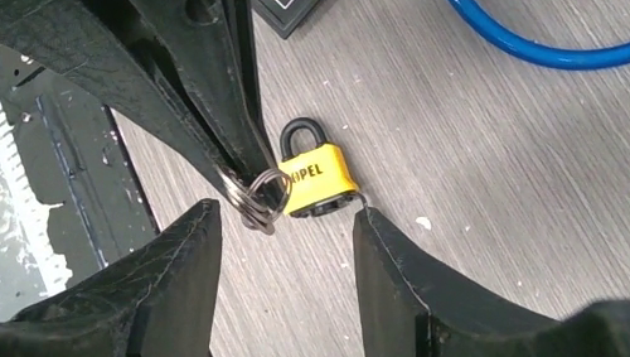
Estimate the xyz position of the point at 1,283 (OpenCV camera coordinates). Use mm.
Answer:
(-287, 96, 491)

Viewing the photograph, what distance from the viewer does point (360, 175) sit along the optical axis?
375 millimetres

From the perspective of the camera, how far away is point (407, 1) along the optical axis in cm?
36.0

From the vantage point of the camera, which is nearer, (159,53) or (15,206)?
(159,53)

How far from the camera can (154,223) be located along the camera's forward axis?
1.432 feet

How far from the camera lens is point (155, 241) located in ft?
0.363

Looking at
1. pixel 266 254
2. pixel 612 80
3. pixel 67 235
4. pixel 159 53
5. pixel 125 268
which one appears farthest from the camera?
pixel 67 235

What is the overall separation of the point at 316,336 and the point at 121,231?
183 mm

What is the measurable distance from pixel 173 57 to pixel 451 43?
0.843 ft

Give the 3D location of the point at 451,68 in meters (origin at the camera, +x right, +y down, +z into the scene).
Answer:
(0.088, -0.071, 0.352)

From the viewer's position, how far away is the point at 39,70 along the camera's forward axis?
46.6 centimetres

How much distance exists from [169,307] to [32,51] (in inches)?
2.70

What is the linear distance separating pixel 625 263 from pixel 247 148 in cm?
26.3

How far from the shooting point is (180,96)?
0.471 ft

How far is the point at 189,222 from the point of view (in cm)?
12.3

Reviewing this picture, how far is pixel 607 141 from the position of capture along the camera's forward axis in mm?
322

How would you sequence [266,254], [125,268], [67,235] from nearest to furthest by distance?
[125,268]
[266,254]
[67,235]

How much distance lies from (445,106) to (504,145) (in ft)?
0.145

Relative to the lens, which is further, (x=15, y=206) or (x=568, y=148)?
(x=15, y=206)

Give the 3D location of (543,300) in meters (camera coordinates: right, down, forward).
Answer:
(0.138, 0.074, 0.338)

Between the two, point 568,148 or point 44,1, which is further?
point 568,148

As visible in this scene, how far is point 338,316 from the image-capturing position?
0.384 meters

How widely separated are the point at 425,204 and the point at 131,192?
0.775ft
